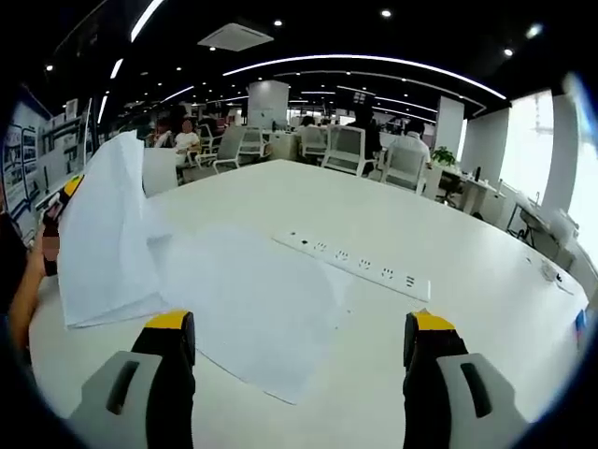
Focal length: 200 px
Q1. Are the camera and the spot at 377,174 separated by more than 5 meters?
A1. no

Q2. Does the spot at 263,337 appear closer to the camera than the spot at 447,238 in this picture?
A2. yes

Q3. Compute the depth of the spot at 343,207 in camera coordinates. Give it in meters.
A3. 0.521

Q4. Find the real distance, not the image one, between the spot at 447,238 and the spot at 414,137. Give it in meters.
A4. 2.065

